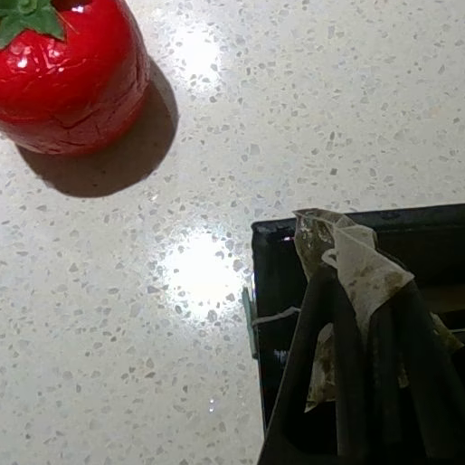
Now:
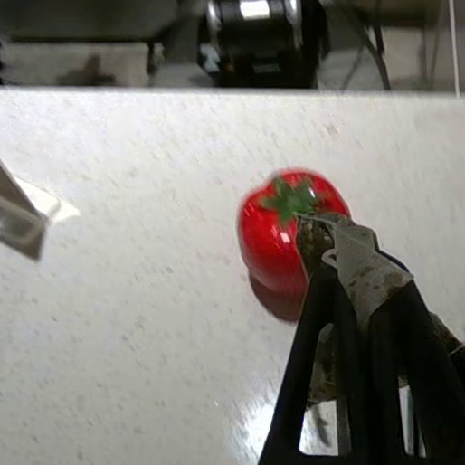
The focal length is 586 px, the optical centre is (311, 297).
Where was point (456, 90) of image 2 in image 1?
out of view
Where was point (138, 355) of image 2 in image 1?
out of view
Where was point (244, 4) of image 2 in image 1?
out of view
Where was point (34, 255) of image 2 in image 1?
out of view
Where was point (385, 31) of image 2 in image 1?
out of view
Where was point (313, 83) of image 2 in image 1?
out of view
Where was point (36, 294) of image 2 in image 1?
out of view
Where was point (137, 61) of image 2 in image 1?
out of view
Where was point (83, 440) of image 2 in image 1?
out of view
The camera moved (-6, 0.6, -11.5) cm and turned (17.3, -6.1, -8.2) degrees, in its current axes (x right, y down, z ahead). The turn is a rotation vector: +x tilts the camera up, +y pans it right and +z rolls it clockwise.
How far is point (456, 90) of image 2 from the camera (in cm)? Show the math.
In image 1: out of view, so can't triangulate
Depth by eye ≈ 109.9 cm
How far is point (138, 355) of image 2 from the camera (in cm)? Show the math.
In image 1: out of view, so can't triangulate
Depth by eye ≈ 39.1 cm
